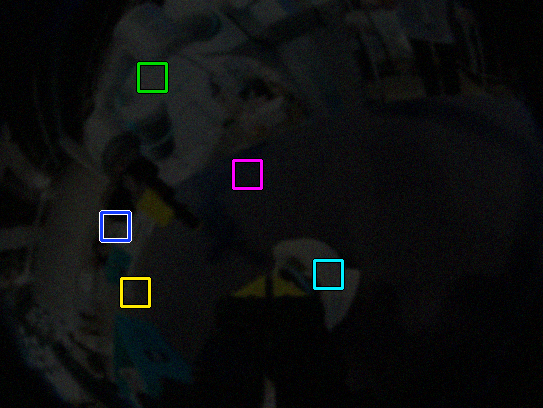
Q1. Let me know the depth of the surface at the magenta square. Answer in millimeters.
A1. 477 millimetres

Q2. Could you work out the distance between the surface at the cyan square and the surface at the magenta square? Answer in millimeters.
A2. 378 millimetres

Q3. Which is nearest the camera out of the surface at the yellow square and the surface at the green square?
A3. the surface at the yellow square

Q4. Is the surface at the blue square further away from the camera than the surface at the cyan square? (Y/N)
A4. Y

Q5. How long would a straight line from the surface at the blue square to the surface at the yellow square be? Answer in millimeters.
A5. 3425 millimetres

